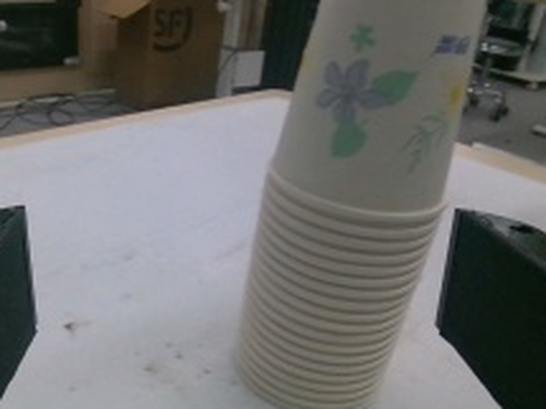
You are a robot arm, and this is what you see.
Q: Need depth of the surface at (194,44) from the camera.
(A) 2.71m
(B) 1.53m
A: A
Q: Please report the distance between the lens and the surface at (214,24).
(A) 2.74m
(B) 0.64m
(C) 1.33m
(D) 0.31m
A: A
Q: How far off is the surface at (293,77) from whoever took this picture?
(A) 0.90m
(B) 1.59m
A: B
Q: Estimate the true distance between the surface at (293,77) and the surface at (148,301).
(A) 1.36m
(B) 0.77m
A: A
